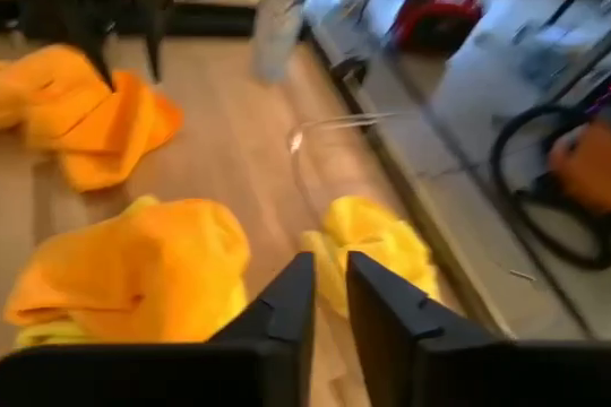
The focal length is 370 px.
Q1. If the orange towel at (42, 92) must end up exactly halfway across the photo, which way does it travel, right or left?
[1] right
[2] left
A1. [1] right

Q2. Is the orange towel at (42, 92)'s pixel x-coordinate greater than half the image width?
[1] yes
[2] no
A2. [2] no

